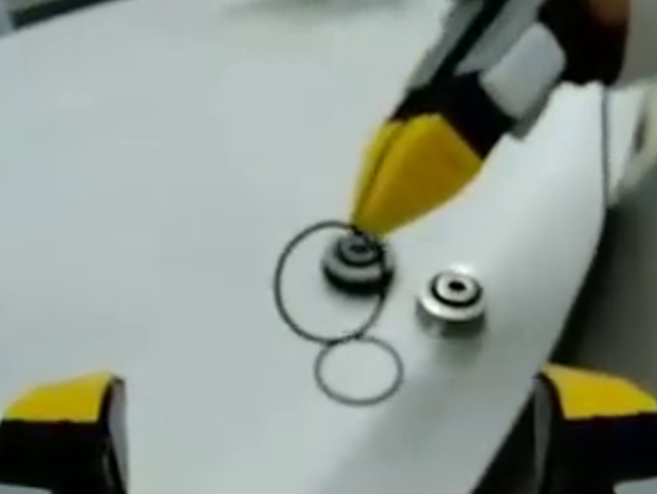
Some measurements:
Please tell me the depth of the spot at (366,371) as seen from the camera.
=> I'd estimate 246 mm.
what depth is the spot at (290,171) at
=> Its depth is about 395 mm.
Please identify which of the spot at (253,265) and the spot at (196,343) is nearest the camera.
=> The spot at (196,343) is nearer.
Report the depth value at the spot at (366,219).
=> It's about 173 mm away.
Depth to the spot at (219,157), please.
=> It's 416 mm away.
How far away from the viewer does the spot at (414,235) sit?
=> About 328 mm from the camera.
